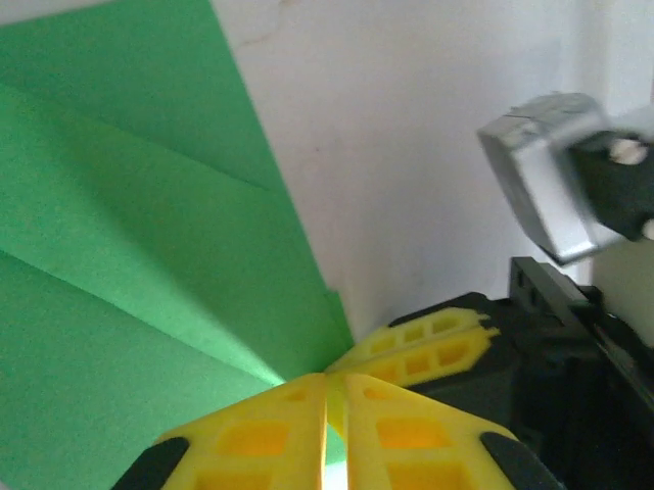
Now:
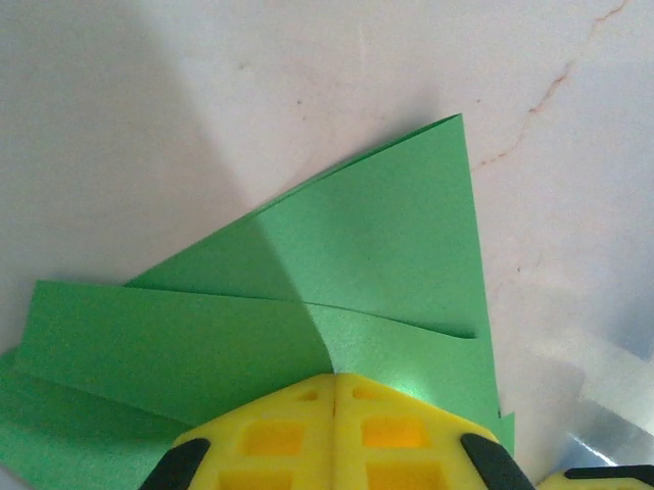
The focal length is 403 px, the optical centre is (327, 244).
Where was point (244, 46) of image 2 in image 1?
out of view
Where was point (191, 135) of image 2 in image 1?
out of view
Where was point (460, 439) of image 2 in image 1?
on the gripper
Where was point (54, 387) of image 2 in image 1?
out of view
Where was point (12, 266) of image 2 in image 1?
out of view
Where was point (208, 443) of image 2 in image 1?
on the gripper
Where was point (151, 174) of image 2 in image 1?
out of view
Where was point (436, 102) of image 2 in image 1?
out of view
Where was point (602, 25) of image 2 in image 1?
out of view
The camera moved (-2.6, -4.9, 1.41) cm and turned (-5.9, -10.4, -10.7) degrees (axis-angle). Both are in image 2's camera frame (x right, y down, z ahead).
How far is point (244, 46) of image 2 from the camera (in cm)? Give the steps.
In image 1: out of view, so can't triangulate
Depth by eye ~ 6.1 cm
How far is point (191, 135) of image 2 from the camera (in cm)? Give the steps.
In image 1: out of view, so can't triangulate
Depth by eye ~ 6.1 cm
